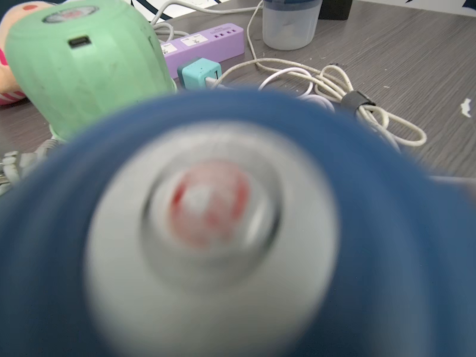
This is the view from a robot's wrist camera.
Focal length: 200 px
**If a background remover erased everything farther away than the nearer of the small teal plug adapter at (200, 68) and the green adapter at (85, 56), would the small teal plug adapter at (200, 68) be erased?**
yes

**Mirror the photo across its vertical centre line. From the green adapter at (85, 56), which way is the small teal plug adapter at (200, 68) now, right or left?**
left

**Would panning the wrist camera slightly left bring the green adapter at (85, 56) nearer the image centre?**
yes

